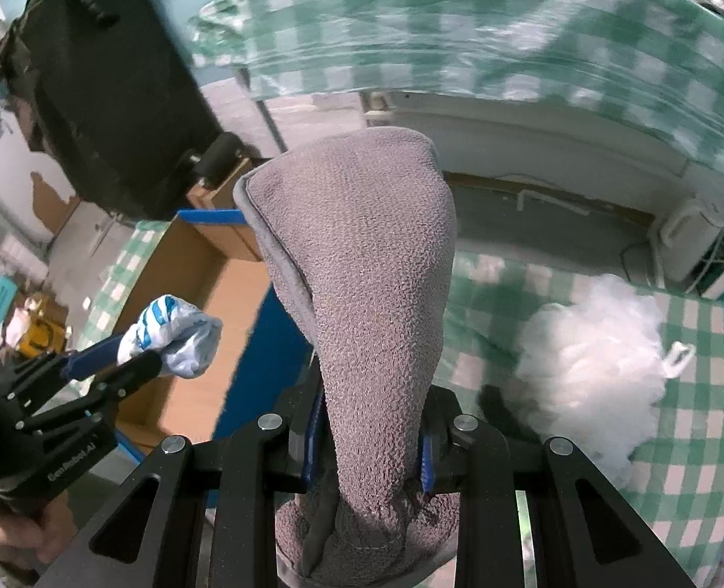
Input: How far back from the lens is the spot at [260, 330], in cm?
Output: ~26.8 centimetres
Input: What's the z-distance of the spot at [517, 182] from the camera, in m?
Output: ~0.816 metres
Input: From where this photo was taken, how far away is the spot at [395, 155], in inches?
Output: ~3.9 inches
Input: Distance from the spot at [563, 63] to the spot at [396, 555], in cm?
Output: ~36.2 centimetres
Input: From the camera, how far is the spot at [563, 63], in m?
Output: ~0.196 metres
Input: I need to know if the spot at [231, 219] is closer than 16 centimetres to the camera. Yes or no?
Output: no
